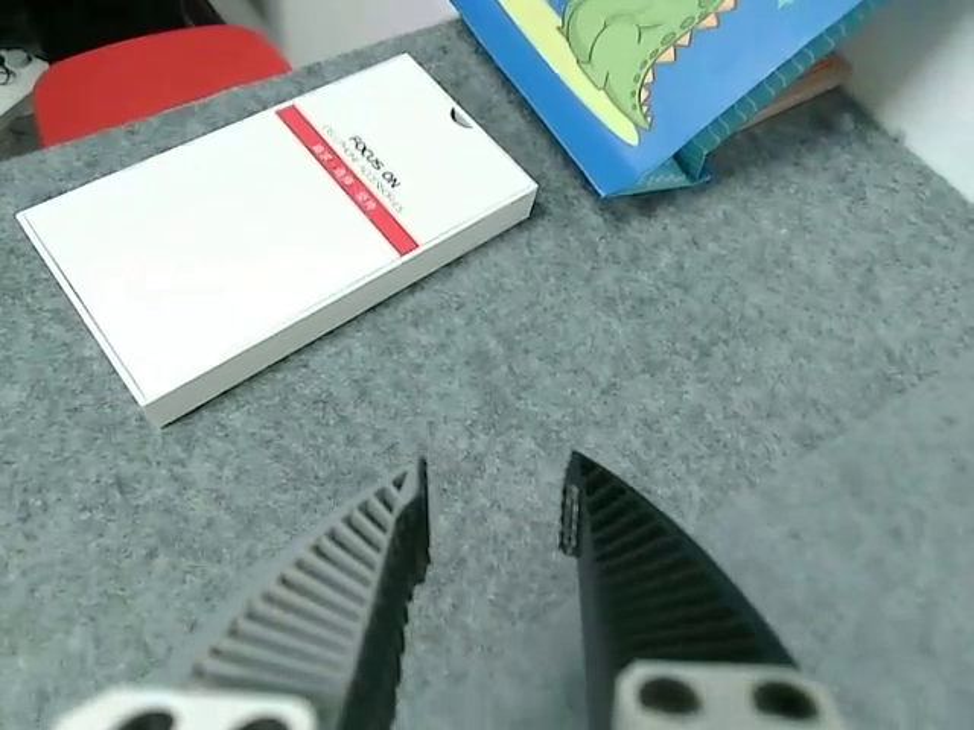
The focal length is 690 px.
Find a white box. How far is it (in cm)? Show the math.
Position in the image: (274, 230)
Opposite edges: (84, 323), (462, 107)
Size in pixels = sqrt((462 - 84)^2 + (323 - 107)^2) = 435 px
Actual size: about 17.9 cm
Depth = focal length * actual size / size in pixels = 690 * 17.9 / 435 = 28.4 cm
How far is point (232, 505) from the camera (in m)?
0.239
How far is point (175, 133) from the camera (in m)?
0.307
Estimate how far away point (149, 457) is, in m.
0.243
